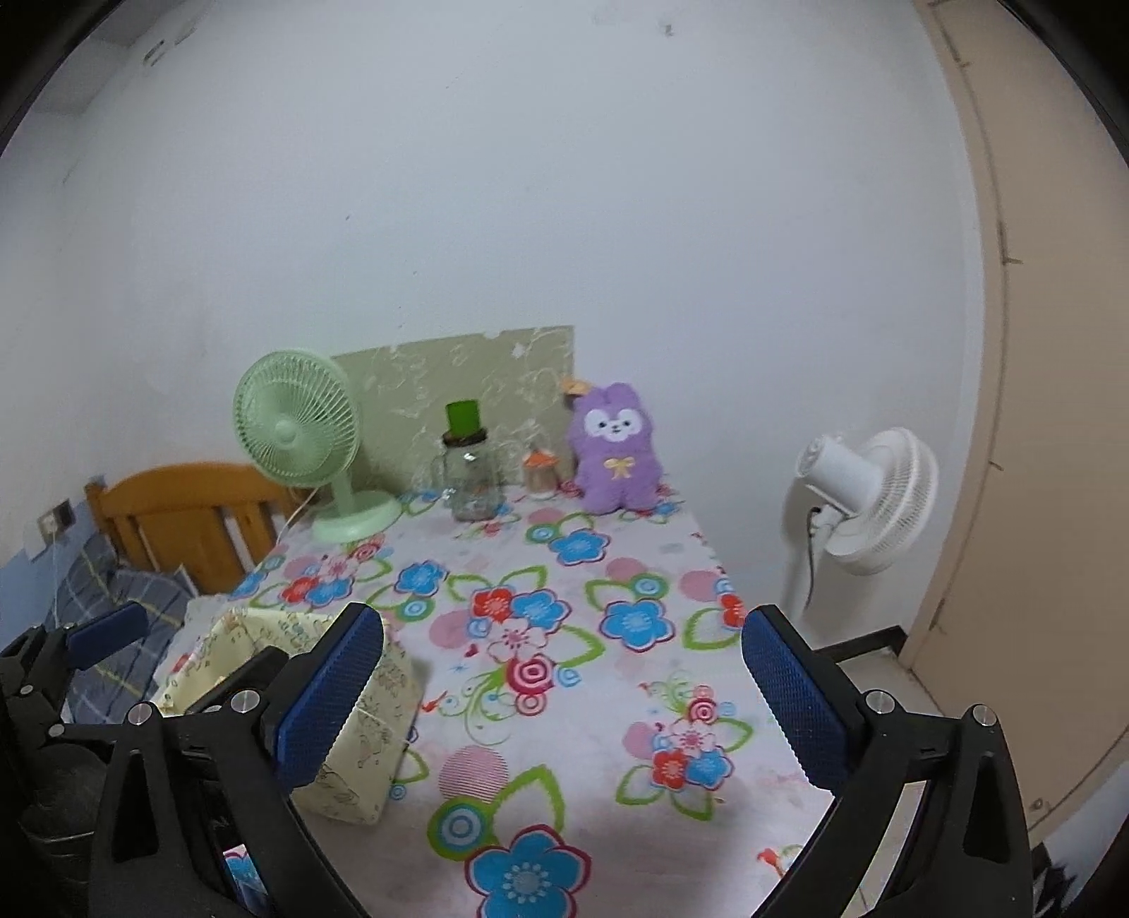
What's the minimum gripper opening that fits around the purple plush? It measures about 0.123 meters.
So which is further, the purple plush or the green desk fan? The purple plush, by depth.
What's the distance to the green cap from the camera position? Looks like 0.643 meters.
How far is the green cap @ <464, 419> away from the green desk fan @ <296, 409>? About 0.256 meters.
